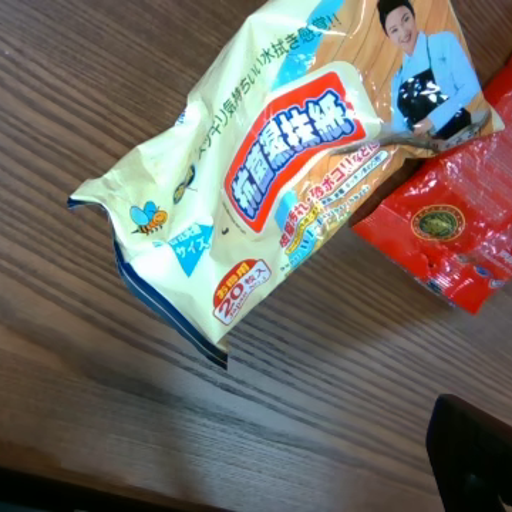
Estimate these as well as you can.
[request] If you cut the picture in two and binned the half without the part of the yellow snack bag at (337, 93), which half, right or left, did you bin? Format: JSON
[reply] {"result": "left"}
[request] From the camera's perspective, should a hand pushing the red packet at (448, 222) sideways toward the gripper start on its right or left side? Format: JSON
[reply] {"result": "right"}
